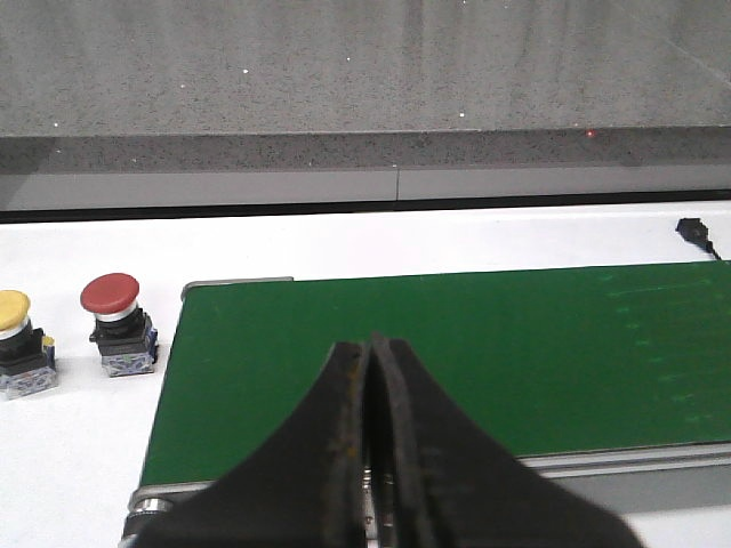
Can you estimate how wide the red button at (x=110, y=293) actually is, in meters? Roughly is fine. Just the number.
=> 0.04
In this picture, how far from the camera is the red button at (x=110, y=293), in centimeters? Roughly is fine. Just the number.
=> 39
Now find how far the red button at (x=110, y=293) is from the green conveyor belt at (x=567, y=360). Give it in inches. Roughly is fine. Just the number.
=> 12
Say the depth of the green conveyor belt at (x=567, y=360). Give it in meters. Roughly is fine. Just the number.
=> 0.35
